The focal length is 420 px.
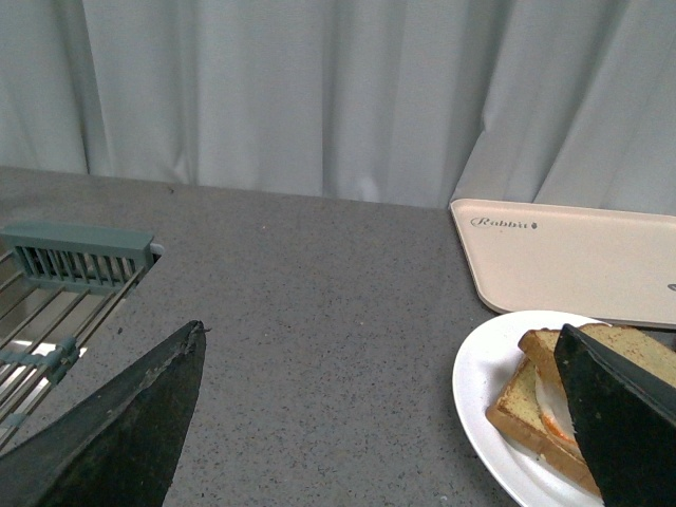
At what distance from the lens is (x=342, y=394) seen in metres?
0.36

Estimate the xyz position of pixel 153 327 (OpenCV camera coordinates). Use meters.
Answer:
(-0.184, 0.068, 0.418)

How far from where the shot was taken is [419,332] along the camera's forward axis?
17.06 inches

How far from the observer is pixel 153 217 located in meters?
0.61

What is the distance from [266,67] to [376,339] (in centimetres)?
40.7

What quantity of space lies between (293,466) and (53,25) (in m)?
0.68

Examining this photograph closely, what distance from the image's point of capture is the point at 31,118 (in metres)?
0.68

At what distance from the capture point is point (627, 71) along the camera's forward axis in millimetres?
538

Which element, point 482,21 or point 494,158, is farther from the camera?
point 494,158

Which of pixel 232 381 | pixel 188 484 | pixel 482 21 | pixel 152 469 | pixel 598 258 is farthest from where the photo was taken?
pixel 598 258

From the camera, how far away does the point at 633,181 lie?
25.15 inches

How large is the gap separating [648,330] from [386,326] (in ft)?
0.98

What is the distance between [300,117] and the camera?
61.8cm

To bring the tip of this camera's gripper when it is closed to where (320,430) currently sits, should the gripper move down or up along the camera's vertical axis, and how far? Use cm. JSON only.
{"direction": "down", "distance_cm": 11.6}

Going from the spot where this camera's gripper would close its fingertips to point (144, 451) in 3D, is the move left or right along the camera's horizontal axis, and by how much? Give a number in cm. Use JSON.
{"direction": "left", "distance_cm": 4.5}

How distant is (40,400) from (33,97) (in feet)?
1.66

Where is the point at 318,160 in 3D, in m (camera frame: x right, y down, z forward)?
(-0.030, -0.154, 0.652)

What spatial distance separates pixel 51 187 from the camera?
26.53 inches

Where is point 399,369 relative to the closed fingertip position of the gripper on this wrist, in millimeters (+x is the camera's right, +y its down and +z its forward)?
(47, 83, 288)

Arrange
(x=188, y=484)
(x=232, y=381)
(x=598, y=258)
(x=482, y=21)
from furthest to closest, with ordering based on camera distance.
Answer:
1. (x=598, y=258)
2. (x=482, y=21)
3. (x=232, y=381)
4. (x=188, y=484)

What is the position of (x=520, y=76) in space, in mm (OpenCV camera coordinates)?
(241, -242, 552)

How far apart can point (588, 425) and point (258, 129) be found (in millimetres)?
618

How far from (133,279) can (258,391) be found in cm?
27.8

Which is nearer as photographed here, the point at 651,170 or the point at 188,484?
the point at 188,484

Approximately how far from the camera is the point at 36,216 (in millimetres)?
603

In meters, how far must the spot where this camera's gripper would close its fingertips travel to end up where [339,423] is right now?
0.26
